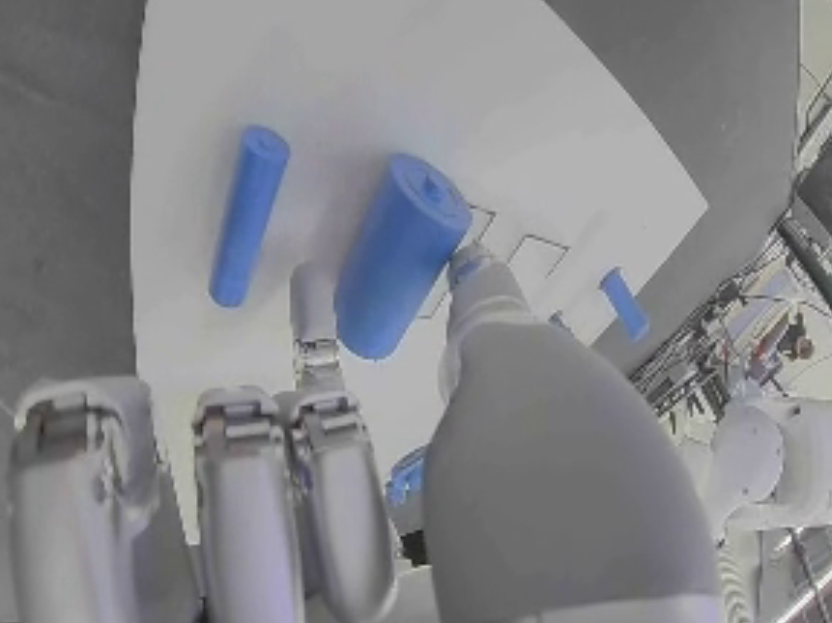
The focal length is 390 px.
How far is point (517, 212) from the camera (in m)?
0.181
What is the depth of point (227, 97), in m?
0.094
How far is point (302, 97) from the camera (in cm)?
10.5
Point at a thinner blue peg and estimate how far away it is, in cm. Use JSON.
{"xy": [247, 210], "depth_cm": 10.5}
